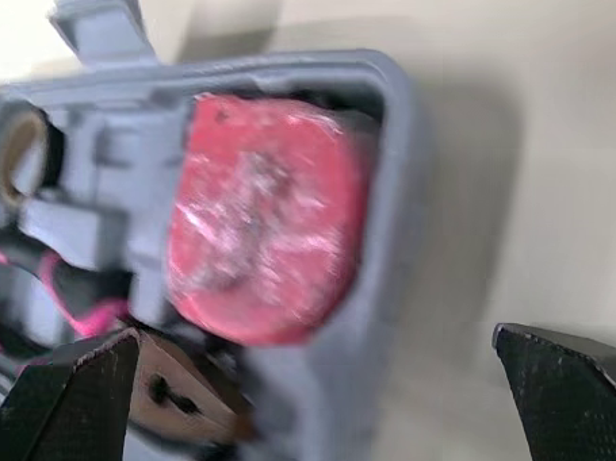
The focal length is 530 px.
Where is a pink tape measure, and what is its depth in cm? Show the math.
Location: (263, 219)
Endpoints: (246, 346), (288, 99)
Apparent span = sqrt((288 - 246)**2 + (346 - 99)**2) = 251 px
Actual span ~ 5.7 cm
Depth = focal length * actual span / apparent span = 530 * 5.7 / 251 = 12.0 cm
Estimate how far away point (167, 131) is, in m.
0.156
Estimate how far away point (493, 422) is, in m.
0.100
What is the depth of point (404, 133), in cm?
10.0
